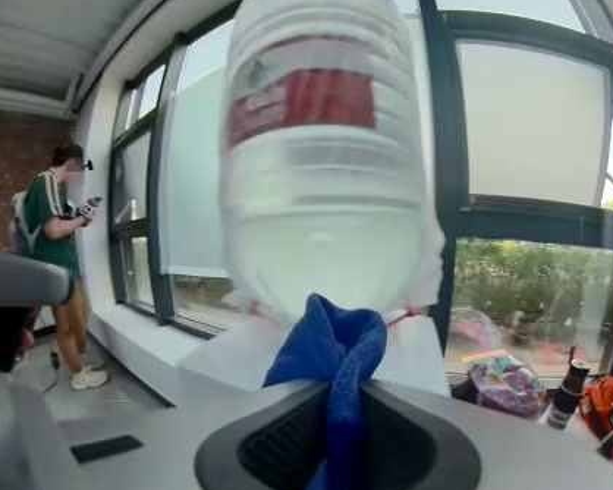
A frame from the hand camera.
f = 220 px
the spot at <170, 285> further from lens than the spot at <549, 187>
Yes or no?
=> yes
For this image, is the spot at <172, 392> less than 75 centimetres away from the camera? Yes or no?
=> no
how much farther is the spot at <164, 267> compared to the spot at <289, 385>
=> My estimate is 138.5 centimetres.
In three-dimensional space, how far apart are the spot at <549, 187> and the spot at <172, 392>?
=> Looks like 200.7 centimetres.
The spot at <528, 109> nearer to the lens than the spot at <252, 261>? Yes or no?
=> no
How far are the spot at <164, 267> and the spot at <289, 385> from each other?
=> Straight line: 170.4 centimetres.
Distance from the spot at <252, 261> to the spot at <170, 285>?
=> It's about 161.7 centimetres.
